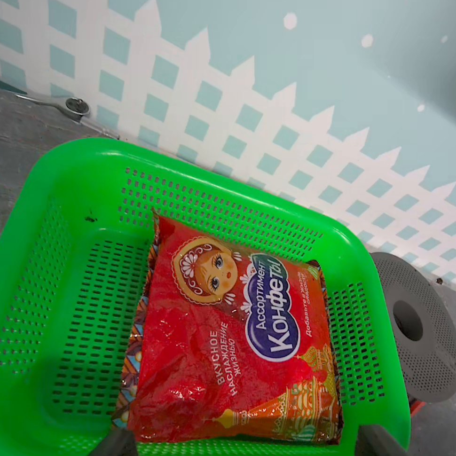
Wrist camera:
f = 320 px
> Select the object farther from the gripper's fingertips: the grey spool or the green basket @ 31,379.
the grey spool
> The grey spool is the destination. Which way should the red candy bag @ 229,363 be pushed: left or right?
right
